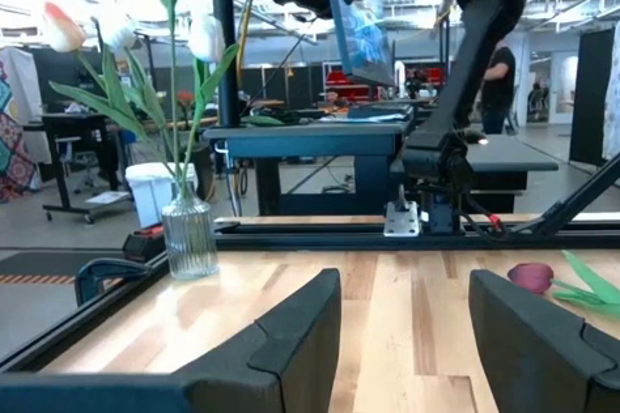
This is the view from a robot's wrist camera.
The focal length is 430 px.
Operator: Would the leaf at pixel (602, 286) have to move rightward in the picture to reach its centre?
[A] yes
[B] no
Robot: [B] no
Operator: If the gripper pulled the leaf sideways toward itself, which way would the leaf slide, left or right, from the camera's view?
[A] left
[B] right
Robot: [A] left
